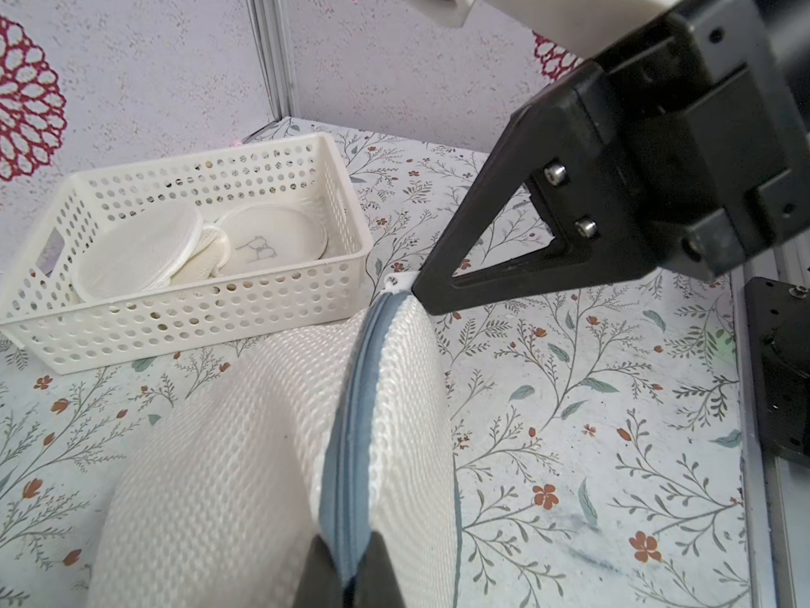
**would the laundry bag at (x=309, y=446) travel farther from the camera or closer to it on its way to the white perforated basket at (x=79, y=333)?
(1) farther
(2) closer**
(1) farther

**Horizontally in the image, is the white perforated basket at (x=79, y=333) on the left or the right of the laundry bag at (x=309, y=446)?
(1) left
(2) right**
(1) left

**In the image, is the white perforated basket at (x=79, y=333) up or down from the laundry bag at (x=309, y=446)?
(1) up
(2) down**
(1) up

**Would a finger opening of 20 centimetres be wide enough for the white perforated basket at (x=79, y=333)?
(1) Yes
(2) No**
(2) No

